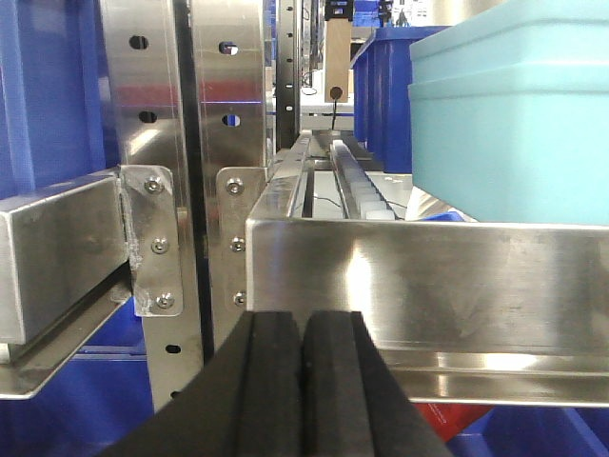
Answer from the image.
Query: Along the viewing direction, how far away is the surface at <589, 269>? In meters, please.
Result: Roughly 0.227 m
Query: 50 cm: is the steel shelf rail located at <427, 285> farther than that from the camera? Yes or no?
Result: No
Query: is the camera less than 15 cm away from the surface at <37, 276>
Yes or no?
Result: No
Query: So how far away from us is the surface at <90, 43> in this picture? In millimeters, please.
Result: Roughly 369 mm
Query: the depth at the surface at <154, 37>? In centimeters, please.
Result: Roughly 30.8 cm
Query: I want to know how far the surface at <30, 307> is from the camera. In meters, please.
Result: Roughly 0.251 m
